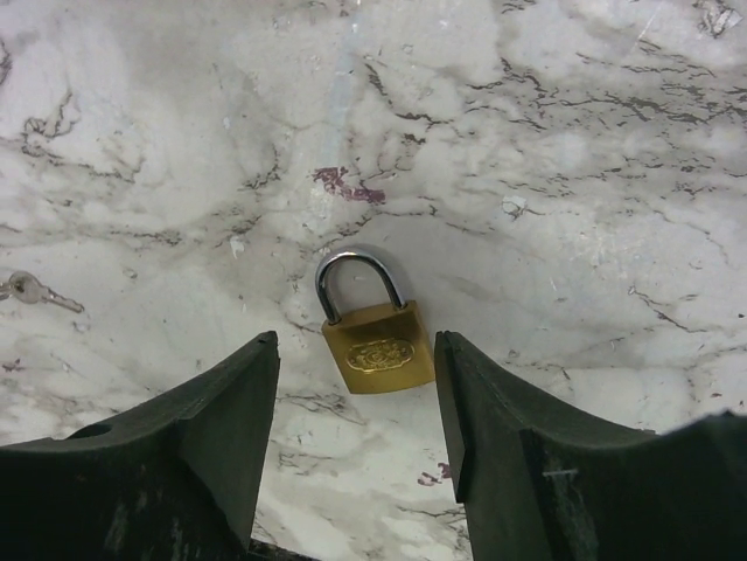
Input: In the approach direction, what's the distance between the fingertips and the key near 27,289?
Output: 49 mm.
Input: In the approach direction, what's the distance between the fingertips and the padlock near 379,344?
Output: 10 mm.
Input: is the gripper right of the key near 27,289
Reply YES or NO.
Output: YES
